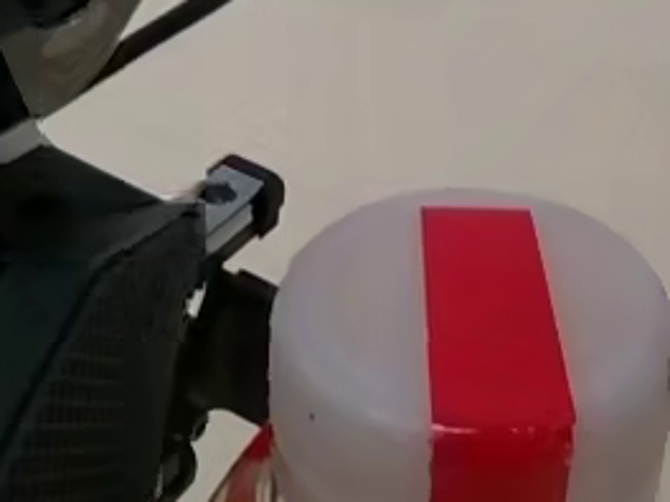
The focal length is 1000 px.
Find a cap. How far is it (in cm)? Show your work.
Position in the image: (470, 394)
Edge pixels: (273, 383), (668, 410)
Apparent size = √((668 − 273)² + (410 − 383)²) = 396 px
Physical size ≈ 3.7 cm
Distance = focal length × physical size / apparent size = 1000 × 3.7 / 396 = 9.3 cm
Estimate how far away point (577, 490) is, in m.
0.090
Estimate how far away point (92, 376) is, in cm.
7.3
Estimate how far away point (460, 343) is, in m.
0.091
